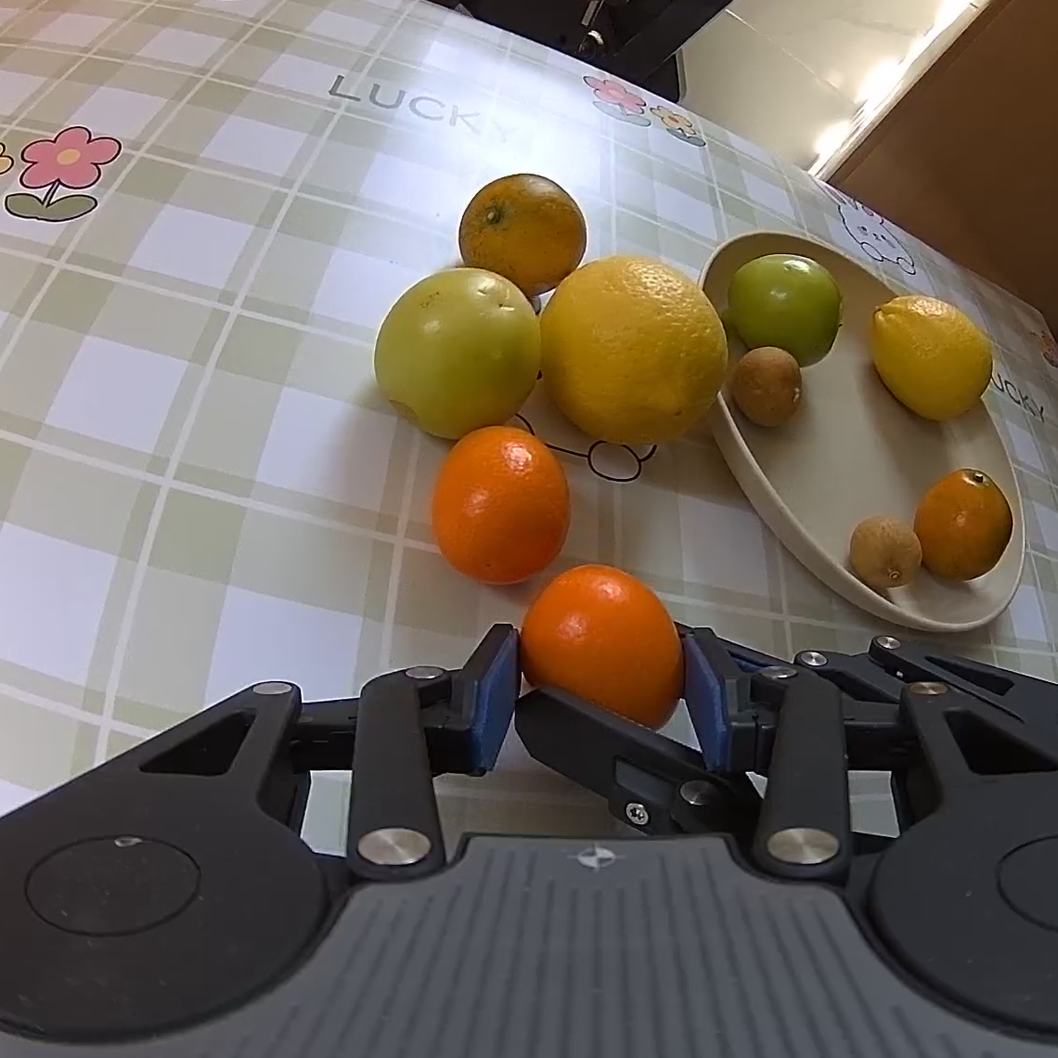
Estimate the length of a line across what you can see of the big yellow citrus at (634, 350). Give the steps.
Real size ~ 5.4 cm
Edges: (632, 256), (637, 446)
Apparent size = sqrt((637 - 632)**2 + (446 - 256)**2) = 190 px
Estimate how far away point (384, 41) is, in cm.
28.1
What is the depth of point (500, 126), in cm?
28.1
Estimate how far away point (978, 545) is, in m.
0.240
